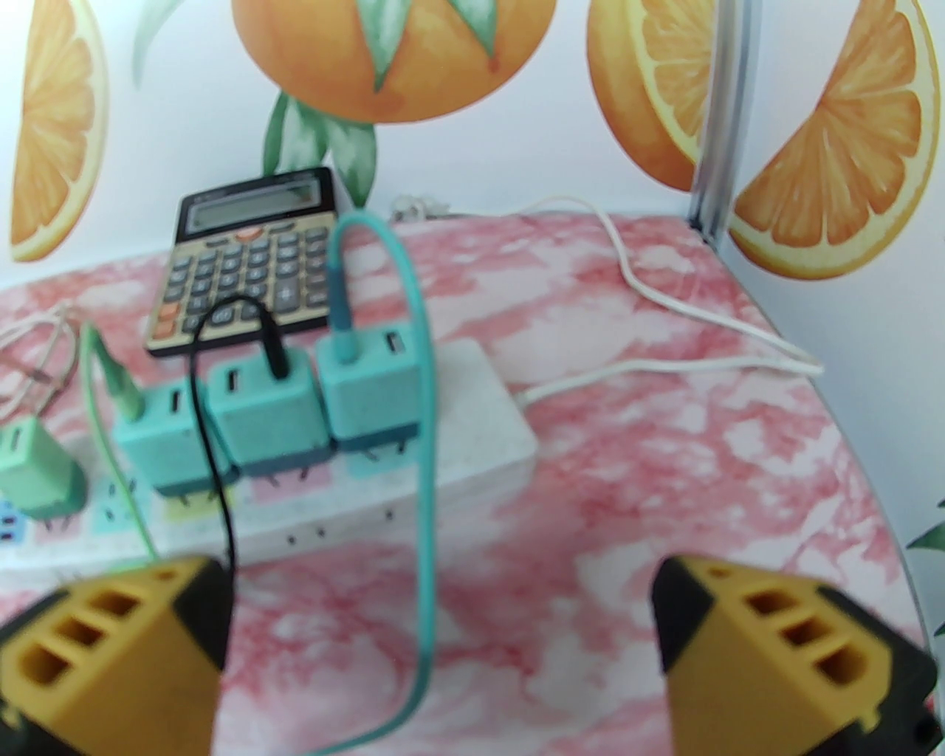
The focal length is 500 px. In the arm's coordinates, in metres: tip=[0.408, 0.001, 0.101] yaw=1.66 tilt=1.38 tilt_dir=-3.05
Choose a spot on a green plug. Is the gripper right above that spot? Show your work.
Green plug: pixel (37, 465)
Spot straight below the gripper: (454, 695)
Gap right in the picture ~ -0.169 m
Gap up in the picture ~ 0.045 m
Picture right, in the arm's axes = (cos(yaw), sin(yaw)) = (cos(1.66), sin(1.66)) = (-0.089, 0.996)
Picture up, in the arm's axes = (-sin(yaw), cos(yaw)) = (-0.996, -0.089)
Move = gap right * picture right + gap up * picture up = -0.169 * (-0.089, 0.996) + 0.045 * (-0.996, -0.089) = (-0.030, -0.172) m
New position = tip + move = (0.408, 0.001) + (-0.030, -0.172) = (0.378, -0.171) m
Distance to move = sqrt((-0.030)**2 + (-0.172)**2) = 0.175 m
Lined up (within 0.02 m)? 0.175 >= 0.02, so no
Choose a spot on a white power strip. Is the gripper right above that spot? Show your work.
White power strip: pixel (472, 413)
Spot straight below the gripper: (454, 695)
Gap right in the picture ~ 0.010 m
Gap up in the picture ~ 0.112 m
Picture right, in the arm's axes = (cos(yaw), sin(yaw)) = (cos(1.66), sin(1.66)) = (-0.089, 0.996)
Picture up, in the arm's axes = (-sin(yaw), cos(yaw)) = (-0.996, -0.089)
Move = gap right * picture right + gap up * picture up = 0.010 * (-0.089, 0.996) + 0.112 * (-0.996, -0.089) = (-0.112, 0.000) m
New position = tip + move = (0.408, 0.001) + (-0.112, 0.000) = (0.296, 0.001) m
Distance to move = sqrt((-0.112)**2 + 0.000**2) = 0.112 m
Lined up (within 0.02 m)? 0.112 >= 0.02, so no
